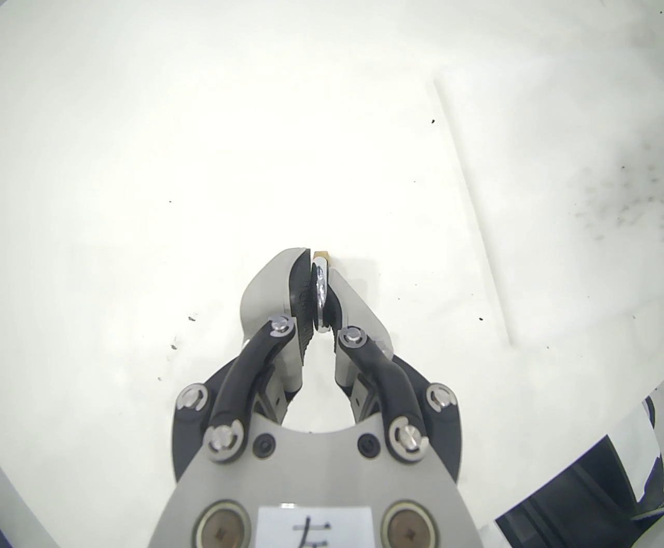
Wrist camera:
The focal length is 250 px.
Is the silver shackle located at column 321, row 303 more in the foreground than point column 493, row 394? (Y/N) Y.
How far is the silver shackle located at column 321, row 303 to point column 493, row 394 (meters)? 0.159m.
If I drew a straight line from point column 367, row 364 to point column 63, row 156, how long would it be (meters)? 0.254m.
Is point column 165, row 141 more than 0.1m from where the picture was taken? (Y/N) Y.
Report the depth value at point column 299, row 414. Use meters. 0.174m.
